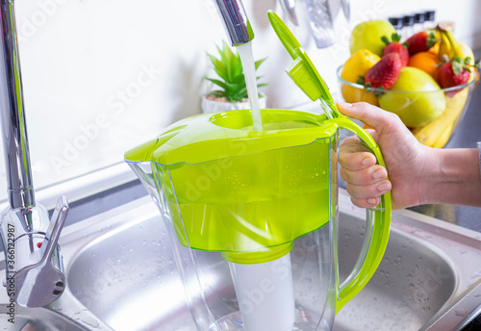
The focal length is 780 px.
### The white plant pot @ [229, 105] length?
Approx. 9.7cm.

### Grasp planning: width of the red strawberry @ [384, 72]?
Approx. 3.8cm.

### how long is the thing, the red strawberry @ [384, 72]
Approx. 6.2cm.

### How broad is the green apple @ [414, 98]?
Approx. 8.9cm.

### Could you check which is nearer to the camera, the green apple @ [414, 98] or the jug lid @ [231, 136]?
The jug lid.

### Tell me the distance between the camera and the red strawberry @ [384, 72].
Approx. 111.3cm.

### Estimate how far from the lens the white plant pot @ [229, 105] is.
Approx. 113.9cm.

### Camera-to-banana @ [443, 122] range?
Approx. 114.0cm.

